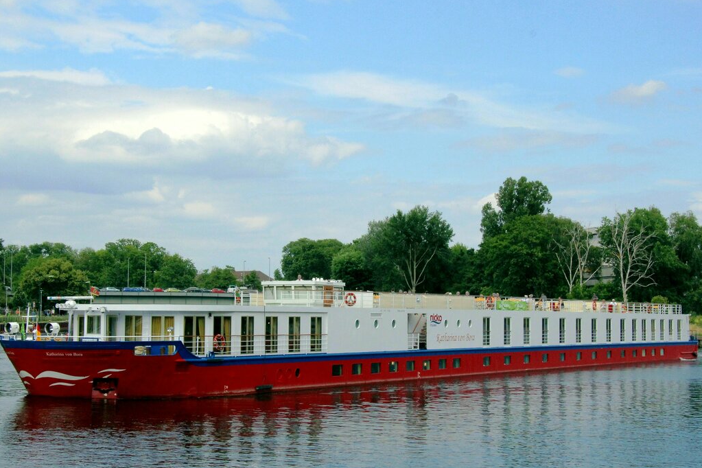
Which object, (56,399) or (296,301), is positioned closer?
(56,399)

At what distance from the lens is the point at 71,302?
36.1 meters

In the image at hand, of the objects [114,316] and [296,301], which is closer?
[114,316]

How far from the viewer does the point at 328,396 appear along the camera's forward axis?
41130 millimetres

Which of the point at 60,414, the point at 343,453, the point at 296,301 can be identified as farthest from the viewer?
the point at 296,301

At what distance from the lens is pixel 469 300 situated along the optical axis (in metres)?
55.4

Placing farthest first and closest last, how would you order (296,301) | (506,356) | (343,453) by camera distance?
(506,356)
(296,301)
(343,453)

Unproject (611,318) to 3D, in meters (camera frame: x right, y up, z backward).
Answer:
(21.71, -7.04, -68.12)

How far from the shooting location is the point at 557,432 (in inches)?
1308

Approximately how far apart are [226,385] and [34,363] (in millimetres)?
8727

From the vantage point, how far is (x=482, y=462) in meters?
27.4

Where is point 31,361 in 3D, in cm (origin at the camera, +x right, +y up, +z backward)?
(-1425, -569, -3586)

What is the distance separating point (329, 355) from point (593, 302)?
31.0 m

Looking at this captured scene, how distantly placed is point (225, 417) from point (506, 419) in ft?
40.9

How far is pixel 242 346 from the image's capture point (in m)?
40.0

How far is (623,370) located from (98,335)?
135 feet

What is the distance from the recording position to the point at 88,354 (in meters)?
35.0

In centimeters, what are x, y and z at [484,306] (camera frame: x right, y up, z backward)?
(924, -501, -5620)

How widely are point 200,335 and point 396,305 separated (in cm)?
1484

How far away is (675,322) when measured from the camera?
76985 mm

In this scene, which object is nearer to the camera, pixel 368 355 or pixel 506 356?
pixel 368 355

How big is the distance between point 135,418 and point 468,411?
15298 millimetres

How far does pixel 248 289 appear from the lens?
4627 cm
